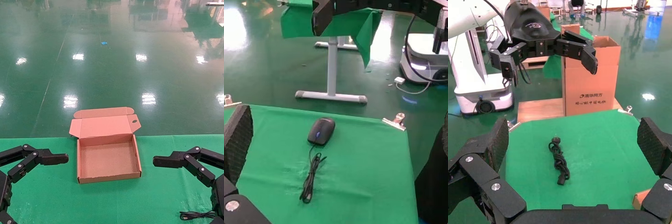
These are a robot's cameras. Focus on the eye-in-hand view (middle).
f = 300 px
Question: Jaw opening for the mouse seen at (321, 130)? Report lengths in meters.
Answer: Roughly 0.063 m.

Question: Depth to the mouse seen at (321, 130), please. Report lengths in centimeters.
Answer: 83.5 cm.

